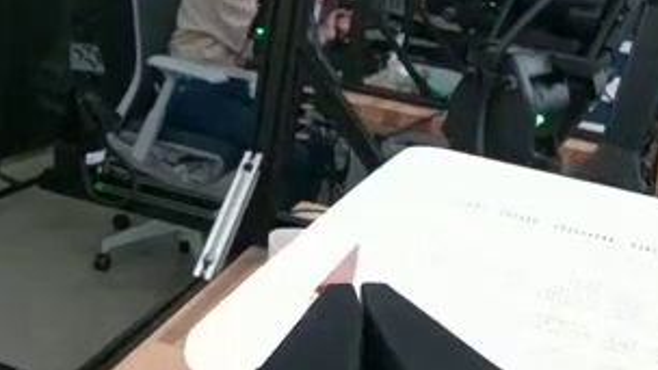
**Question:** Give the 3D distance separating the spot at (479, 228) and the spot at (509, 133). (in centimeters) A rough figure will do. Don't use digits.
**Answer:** six centimetres

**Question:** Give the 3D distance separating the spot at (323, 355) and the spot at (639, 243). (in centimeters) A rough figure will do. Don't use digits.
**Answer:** thirty-eight centimetres

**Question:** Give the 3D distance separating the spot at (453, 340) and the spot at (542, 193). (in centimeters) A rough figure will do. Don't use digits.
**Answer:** thirty-six centimetres

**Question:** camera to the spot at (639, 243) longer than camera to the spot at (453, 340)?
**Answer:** yes

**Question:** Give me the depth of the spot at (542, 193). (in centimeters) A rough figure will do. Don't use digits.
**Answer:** forty-two centimetres

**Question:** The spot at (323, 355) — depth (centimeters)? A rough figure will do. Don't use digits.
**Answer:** eight centimetres

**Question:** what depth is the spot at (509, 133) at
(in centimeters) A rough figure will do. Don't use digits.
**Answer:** forty-four centimetres

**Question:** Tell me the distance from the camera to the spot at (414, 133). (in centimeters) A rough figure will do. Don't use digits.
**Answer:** one hundred fifty-eight centimetres

